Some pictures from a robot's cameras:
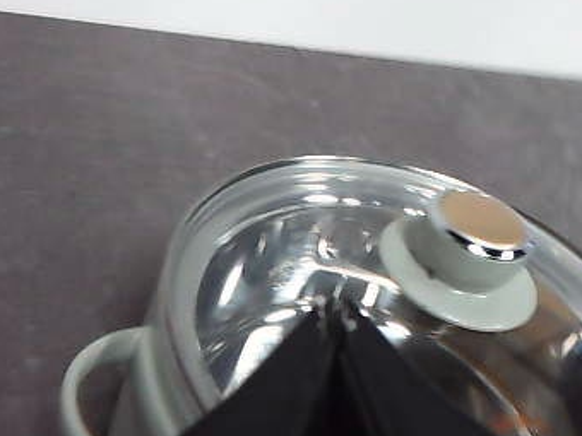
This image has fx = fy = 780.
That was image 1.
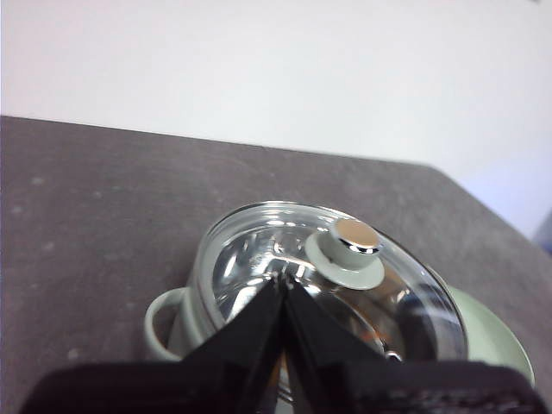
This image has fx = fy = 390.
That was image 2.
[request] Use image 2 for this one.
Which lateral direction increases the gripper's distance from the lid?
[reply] left
